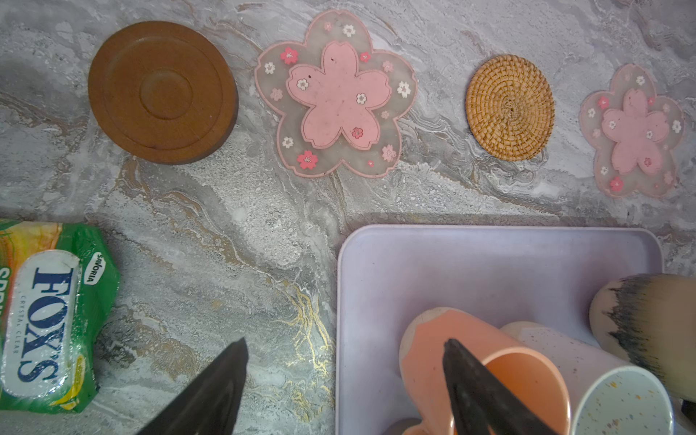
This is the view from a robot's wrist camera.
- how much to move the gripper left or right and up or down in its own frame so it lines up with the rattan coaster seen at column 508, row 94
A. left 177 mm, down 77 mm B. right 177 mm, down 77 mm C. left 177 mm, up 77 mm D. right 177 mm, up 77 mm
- D
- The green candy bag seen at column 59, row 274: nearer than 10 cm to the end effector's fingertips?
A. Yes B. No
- B
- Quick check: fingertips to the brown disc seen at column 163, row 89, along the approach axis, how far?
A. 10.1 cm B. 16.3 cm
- B
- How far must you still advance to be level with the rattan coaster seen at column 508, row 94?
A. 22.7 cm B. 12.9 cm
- A
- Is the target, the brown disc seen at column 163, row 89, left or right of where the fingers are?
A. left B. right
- A
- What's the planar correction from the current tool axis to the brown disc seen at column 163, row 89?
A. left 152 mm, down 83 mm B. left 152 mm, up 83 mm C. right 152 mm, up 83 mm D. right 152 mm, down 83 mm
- B
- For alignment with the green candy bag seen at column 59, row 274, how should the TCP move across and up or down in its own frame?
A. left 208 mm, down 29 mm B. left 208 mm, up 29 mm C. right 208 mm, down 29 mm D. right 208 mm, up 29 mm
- A
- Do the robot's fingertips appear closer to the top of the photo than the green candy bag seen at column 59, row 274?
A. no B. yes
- A
